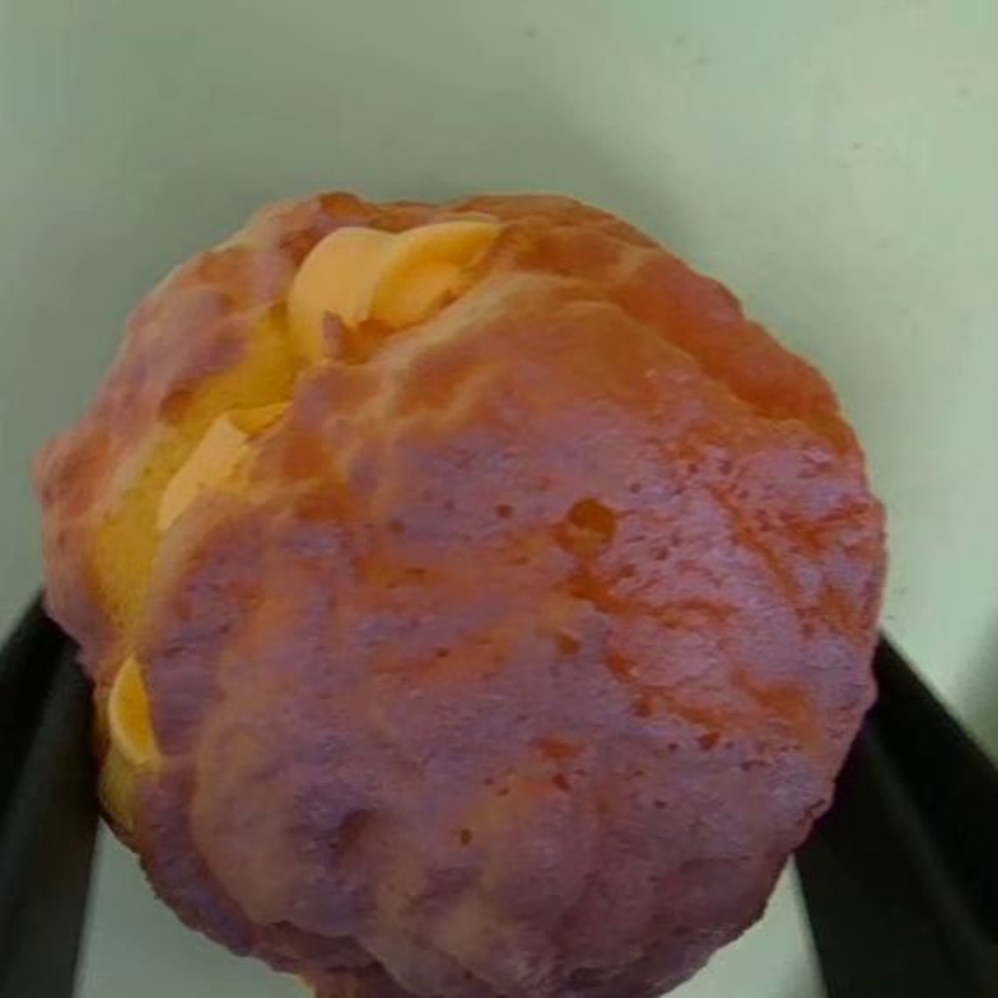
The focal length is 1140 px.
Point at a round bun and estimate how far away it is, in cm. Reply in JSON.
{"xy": [465, 561], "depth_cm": 7.4}
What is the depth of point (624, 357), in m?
0.074
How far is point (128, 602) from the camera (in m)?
0.091
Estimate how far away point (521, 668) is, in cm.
7.3
